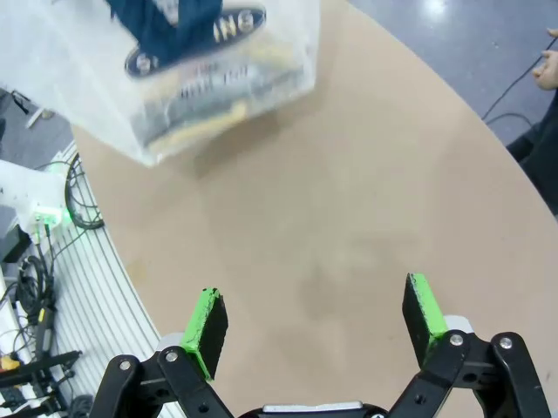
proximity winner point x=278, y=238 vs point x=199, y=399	Point x=199, y=399
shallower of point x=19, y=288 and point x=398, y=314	Point x=398, y=314
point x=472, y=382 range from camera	0.078 metres
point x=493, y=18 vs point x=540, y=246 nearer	Point x=540, y=246
